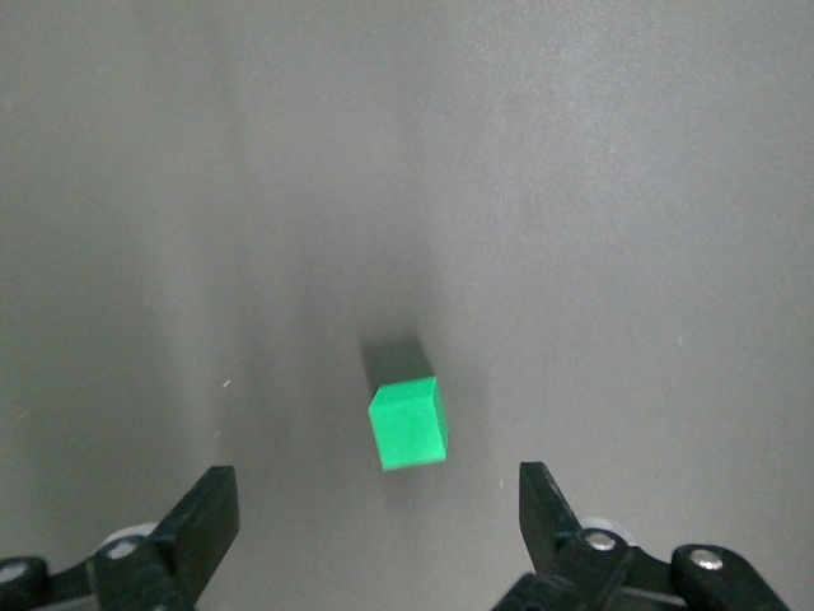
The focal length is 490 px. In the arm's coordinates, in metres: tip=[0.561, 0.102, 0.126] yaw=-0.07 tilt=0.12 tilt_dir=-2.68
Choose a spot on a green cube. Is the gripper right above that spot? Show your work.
Green cube: at (407, 424)
Spot straight below the gripper: (409, 403)
Offset right in the picture ≈ -0.001 m
Offset up in the picture ≈ -0.011 m
Picture right, in the arm's axes = (cos(yaw), sin(yaw)) = (cos(-0.07), sin(-0.07)) = (0.998, -0.070)
Picture up, in the arm's axes = (-sin(yaw), cos(yaw)) = (0.070, 0.998)
Move = offset right · picture right + offset up · picture up = -0.001 · (0.998, -0.070) + (-0.011) · (0.070, 0.998) = (-0.002, -0.011) m
Target = tip + move = (0.561, 0.102) + (-0.002, -0.011) = (0.559, 0.091) m
Distance to move = √((-0.002)² + (-0.011)²) = 0.011 m
Lined up (within 0.02 m)? 0.011 < 0.02, so yes
